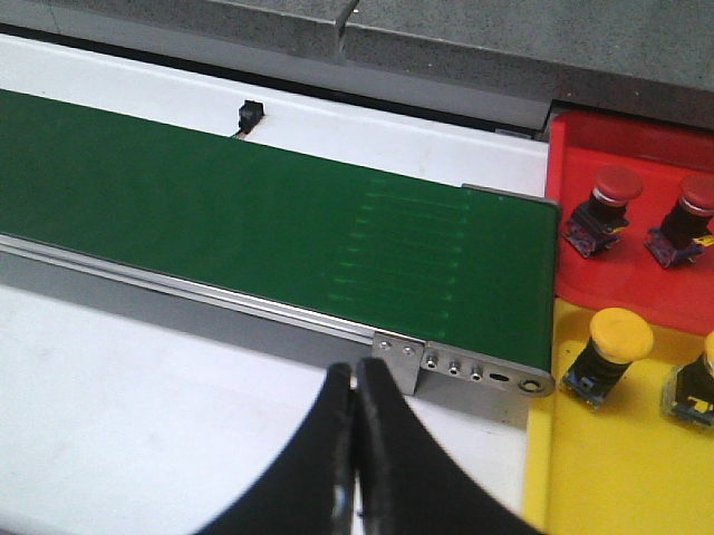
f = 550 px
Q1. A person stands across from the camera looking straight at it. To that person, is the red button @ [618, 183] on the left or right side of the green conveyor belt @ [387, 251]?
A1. left

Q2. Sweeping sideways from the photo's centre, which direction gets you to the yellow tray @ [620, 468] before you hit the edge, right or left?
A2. right

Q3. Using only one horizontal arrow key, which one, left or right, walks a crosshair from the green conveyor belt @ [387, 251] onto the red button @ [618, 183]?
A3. right

